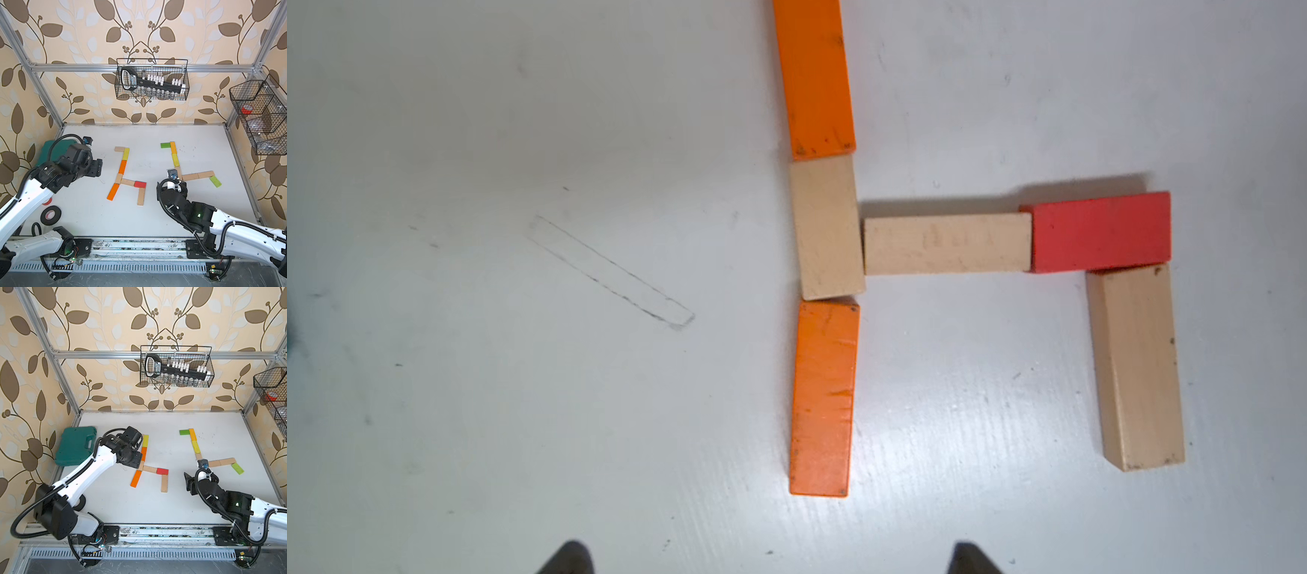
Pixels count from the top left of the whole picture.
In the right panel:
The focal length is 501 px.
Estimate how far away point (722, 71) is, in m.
0.232
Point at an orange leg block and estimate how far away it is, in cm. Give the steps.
Pixel: (824, 398)
Edge pixels: (817, 496), (830, 300)
Apparent size = sqrt((830 - 817)^2 + (496 - 300)^2) = 196 px
Real size ≈ 8.9 cm
Depth = focal length * real size / apparent size = 501 * 8.9 / 196 = 22.7 cm
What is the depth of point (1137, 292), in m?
0.223
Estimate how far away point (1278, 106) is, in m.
0.224
